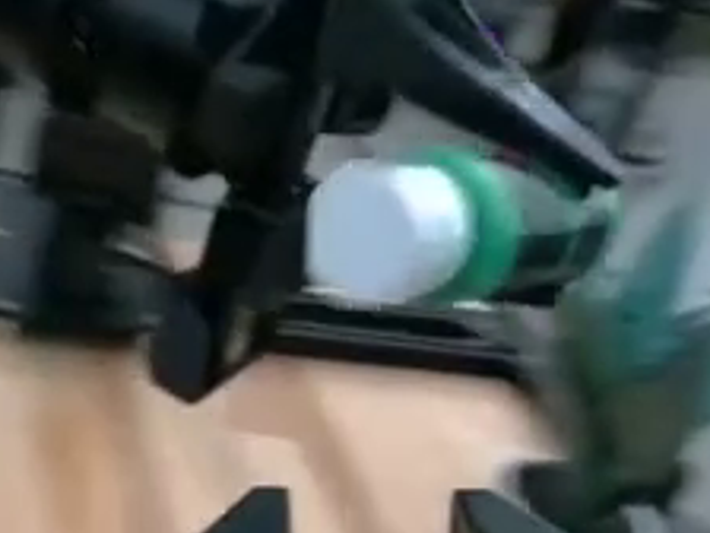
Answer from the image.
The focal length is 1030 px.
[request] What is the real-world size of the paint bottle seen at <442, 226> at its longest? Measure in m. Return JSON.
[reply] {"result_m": 0.079}
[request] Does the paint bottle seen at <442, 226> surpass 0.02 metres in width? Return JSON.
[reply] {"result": true}
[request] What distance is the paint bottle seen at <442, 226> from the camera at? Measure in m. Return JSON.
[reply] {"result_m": 0.243}
